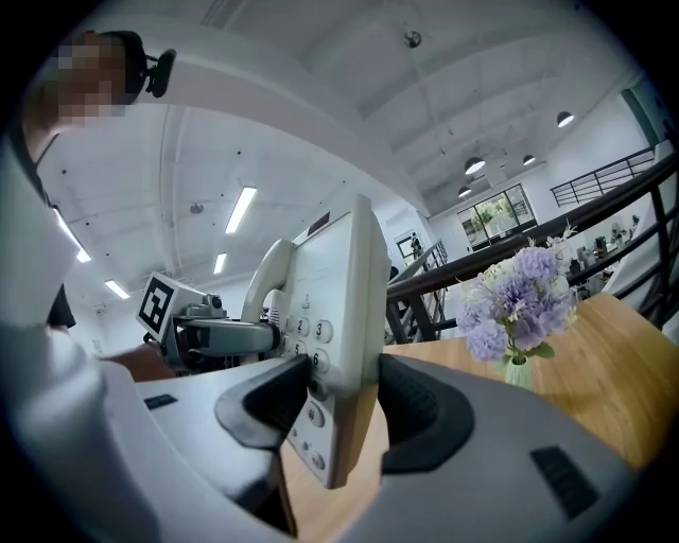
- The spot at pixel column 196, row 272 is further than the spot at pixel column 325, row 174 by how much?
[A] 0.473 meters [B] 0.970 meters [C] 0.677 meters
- B
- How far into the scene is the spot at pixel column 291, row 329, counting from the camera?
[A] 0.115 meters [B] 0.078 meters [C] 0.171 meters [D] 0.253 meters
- A
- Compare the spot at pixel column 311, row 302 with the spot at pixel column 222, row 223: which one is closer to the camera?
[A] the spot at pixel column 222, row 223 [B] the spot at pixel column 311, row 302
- B
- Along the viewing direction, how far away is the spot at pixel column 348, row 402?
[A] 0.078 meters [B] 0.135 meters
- A
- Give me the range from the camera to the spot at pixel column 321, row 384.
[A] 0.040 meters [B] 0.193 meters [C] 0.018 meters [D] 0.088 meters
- D
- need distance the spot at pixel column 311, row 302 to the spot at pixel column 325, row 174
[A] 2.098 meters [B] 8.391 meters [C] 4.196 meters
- C
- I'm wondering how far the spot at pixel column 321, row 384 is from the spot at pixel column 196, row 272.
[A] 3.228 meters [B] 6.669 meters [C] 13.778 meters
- B
